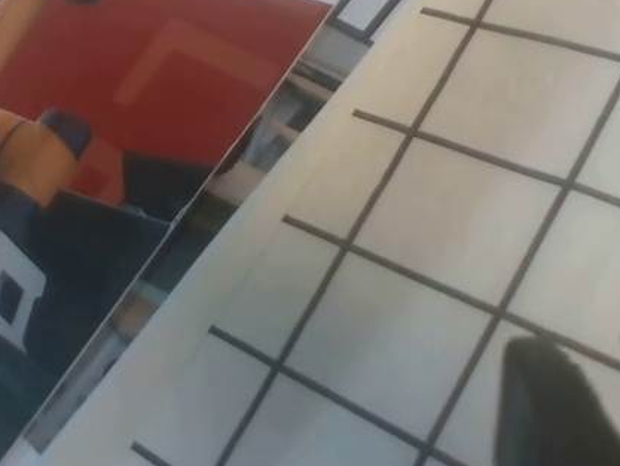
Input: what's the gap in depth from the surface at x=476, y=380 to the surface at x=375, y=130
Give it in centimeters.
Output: 4.1 cm.
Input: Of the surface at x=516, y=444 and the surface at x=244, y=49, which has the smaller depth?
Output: The surface at x=516, y=444.
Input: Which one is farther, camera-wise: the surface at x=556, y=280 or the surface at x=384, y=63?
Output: The surface at x=384, y=63.
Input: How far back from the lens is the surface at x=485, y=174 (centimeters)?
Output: 25.4 cm.
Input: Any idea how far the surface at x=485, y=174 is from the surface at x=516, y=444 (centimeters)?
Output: 15.5 cm.
